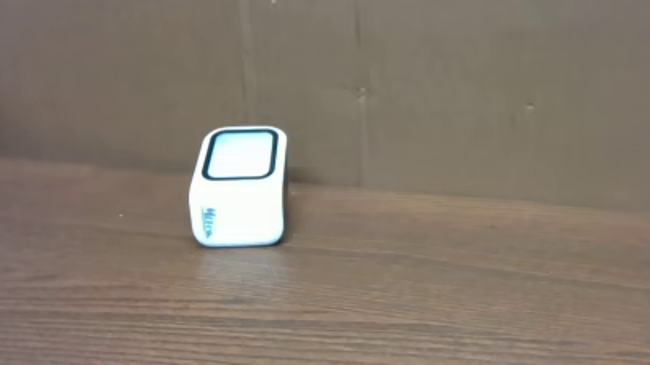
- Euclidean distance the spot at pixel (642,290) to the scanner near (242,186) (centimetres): 37.8
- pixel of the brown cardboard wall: (556,53)
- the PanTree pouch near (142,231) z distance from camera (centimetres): no PanTree pouch in view
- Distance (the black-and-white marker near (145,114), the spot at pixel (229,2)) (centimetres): black-and-white marker not found
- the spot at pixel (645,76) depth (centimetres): 50.4
